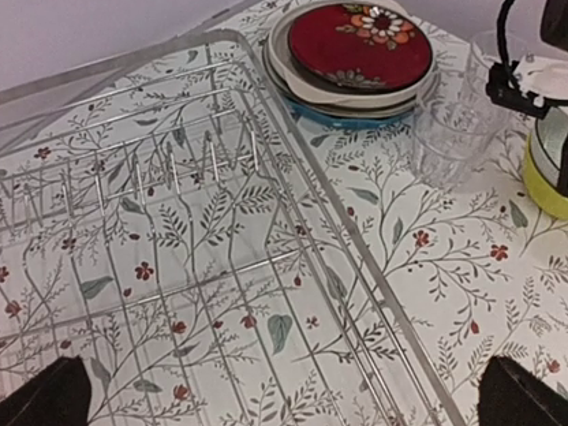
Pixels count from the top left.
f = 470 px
The left/right displacement of the dish rack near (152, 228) relative to the tool tip is 11.8cm to the left.
The forward distance from the fingertips along the approach axis to the dish rack is 27.3cm.
